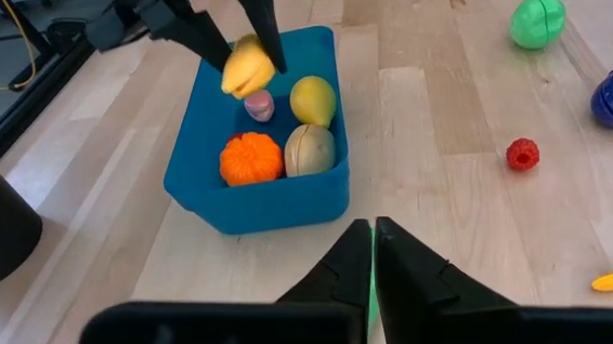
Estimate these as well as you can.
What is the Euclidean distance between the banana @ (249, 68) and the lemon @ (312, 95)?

Estimated: 73 millimeters.

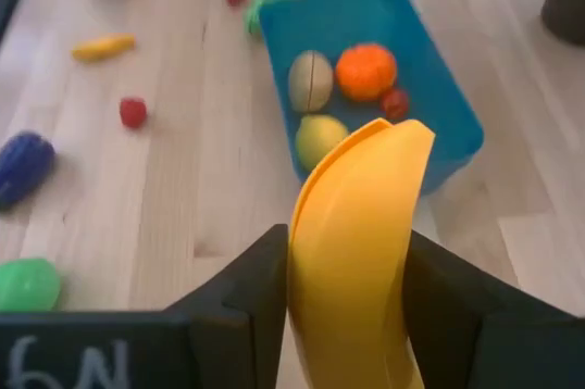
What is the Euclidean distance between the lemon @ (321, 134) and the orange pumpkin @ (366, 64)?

Estimated: 83 millimeters.

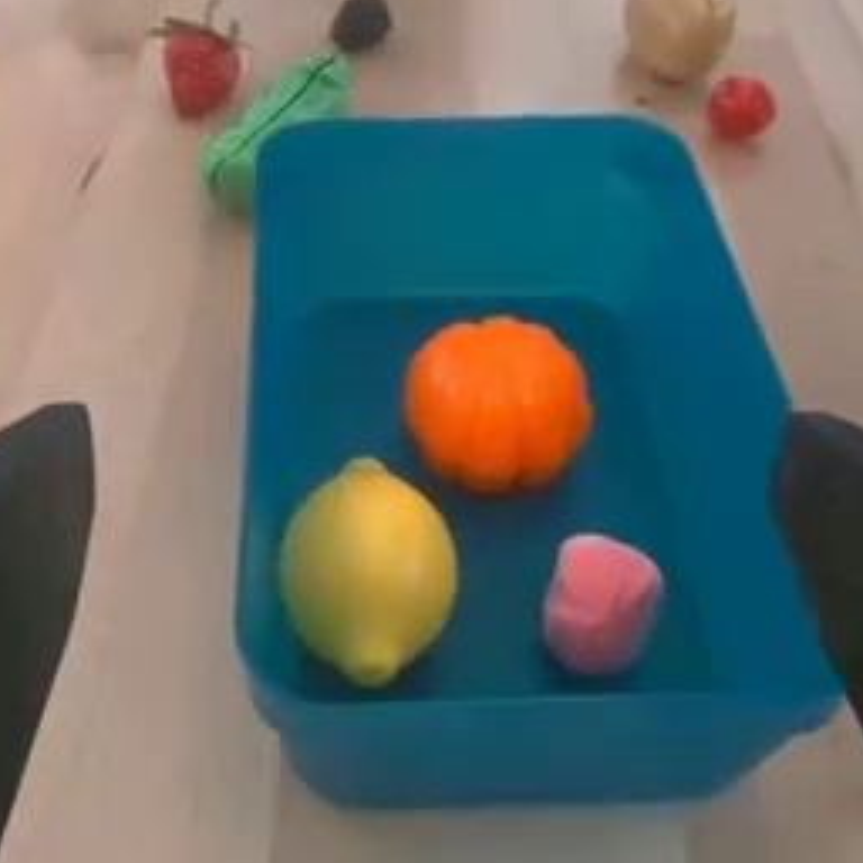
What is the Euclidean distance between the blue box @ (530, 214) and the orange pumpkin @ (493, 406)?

Estimated: 83 millimeters.

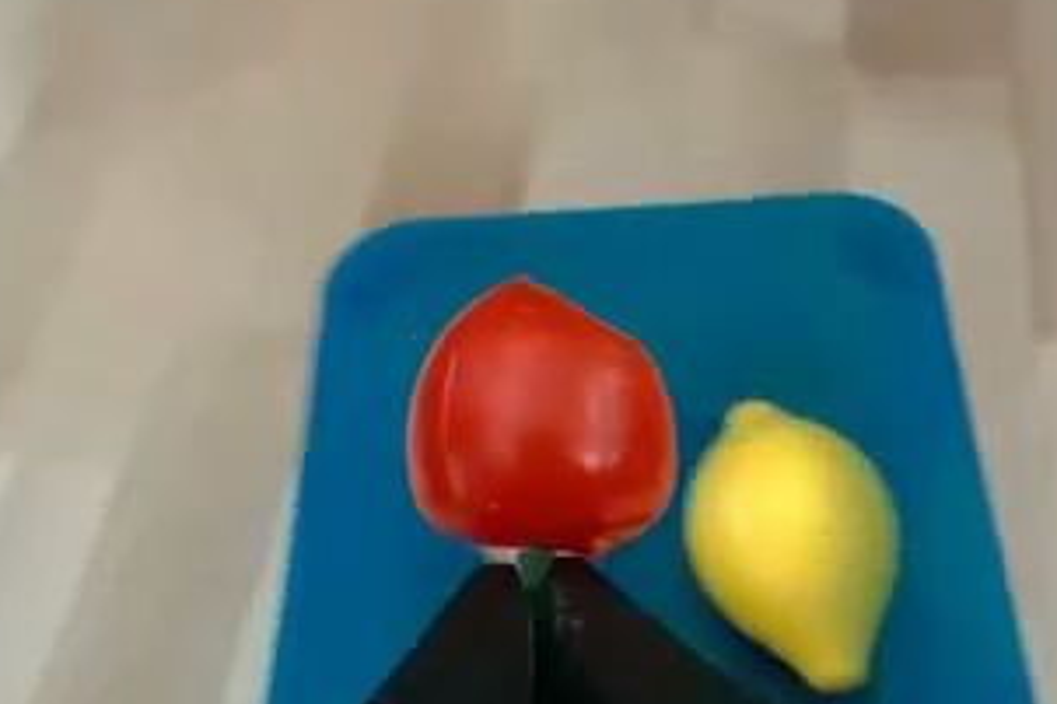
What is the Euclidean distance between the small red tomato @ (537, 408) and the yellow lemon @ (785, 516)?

Estimated: 145 millimeters.

